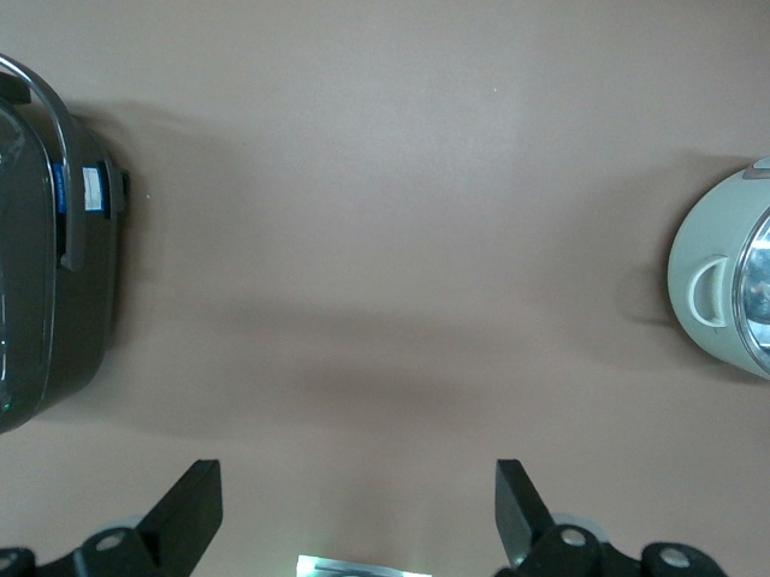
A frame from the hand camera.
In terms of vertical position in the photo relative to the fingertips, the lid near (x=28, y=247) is further up.
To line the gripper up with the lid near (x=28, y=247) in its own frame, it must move 8.2 cm up.
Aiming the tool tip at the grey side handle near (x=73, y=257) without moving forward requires 29.8 cm left and 7.2 cm up.
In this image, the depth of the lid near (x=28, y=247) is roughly 42.5 cm.
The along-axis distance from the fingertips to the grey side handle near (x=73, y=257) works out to 29.5 cm.
